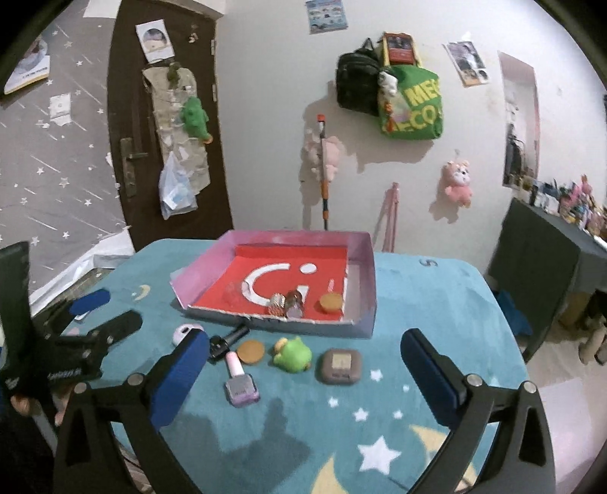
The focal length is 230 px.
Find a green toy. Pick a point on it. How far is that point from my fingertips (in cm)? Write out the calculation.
Where the fingertips would meet: pixel (306, 327), depth ≈ 12.9 cm
Green toy: pixel (294, 357), depth ≈ 25.7 cm
Ahead = object depth − fingertip depth = 25.7 − 12.9 = 12.8 cm
Right of the fingertips ≈ -1.3 cm
Down from the fingertips ≈ 7.3 cm
Straight-line distance = √(ahead² + right² + down²) = √(12.8² + (-1.3)² + 7.3²) = 14.8 cm
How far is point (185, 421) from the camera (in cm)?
19.9
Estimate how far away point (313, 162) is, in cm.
114.4
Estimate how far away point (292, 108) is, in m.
1.08
